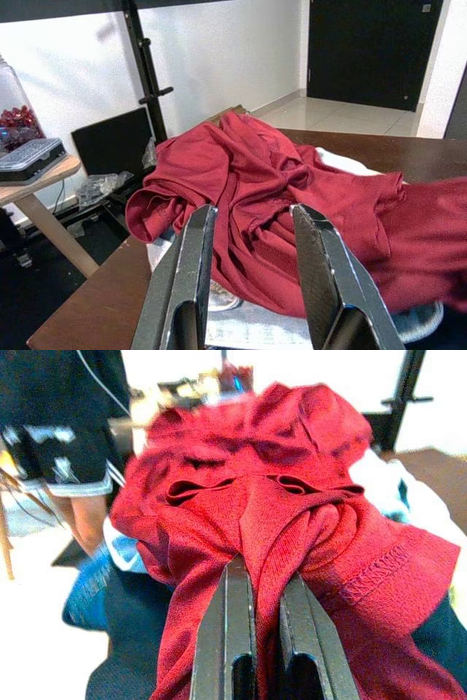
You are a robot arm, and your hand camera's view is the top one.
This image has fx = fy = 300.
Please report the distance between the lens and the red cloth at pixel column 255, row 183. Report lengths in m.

About 0.308 m.

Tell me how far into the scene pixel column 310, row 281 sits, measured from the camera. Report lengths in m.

It's about 0.087 m away.

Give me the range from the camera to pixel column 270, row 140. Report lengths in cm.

Approximately 38.2 cm.

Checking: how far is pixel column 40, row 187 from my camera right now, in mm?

Somewhere near 734 mm.

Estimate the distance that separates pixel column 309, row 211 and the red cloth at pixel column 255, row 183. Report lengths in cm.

Straight line: 20.9 cm.

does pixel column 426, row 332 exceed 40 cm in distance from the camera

no

